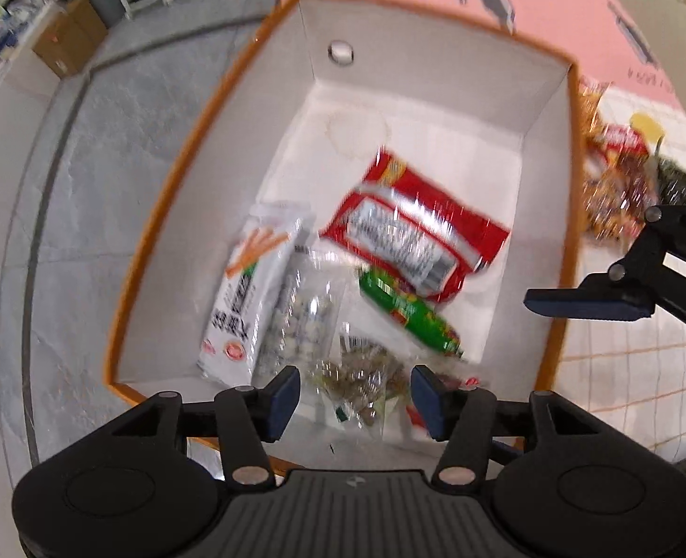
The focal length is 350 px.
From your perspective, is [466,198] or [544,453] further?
[466,198]

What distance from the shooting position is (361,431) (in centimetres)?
23.8

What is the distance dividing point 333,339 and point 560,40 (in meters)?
0.460

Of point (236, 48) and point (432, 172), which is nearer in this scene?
point (432, 172)

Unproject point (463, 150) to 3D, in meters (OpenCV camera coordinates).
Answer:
(0.104, -0.113, 0.280)

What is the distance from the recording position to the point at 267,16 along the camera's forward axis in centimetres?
86.7

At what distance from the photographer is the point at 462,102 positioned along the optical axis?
10.55 inches

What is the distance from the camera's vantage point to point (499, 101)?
9.67 inches

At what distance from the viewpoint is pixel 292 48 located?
0.232 meters

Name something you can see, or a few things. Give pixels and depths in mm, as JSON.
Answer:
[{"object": "orange box", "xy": [567, 173], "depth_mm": 170}, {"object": "red packet", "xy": [414, 230], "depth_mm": 242}, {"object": "white stick-biscuit packet", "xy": [244, 300], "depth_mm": 243}, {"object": "green sausage", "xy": [408, 312], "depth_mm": 236}]

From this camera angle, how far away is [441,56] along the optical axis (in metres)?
0.226

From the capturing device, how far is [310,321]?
0.249m

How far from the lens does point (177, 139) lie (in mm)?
787

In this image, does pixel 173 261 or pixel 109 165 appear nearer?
pixel 173 261

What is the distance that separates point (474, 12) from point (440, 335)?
1.307 feet

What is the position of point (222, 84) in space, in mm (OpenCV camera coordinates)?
(-72, -116, 178)

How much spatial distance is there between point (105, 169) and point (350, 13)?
90.1 cm

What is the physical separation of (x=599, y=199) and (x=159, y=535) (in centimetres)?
34.5
